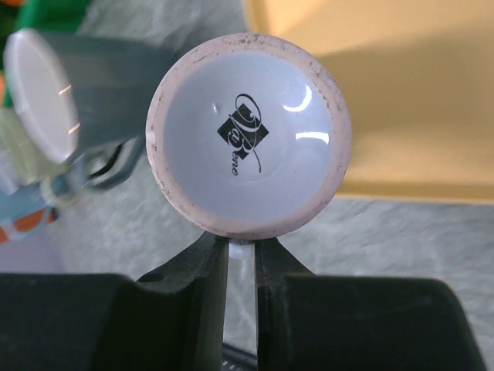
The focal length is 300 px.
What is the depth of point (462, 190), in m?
0.170
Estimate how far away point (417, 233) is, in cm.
19.7
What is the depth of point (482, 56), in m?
0.147
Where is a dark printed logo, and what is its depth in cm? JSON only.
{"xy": [244, 131], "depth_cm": 9.9}
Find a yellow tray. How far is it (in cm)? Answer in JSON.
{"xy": [411, 63], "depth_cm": 16.5}
